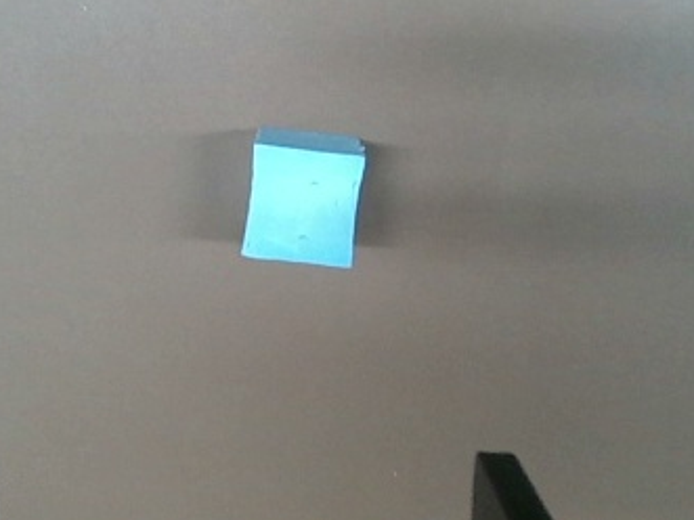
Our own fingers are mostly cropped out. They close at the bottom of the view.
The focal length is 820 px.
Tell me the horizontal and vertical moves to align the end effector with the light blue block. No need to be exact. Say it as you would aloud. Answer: one inch right; two inches up
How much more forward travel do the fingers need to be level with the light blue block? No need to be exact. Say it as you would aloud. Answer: ten inches
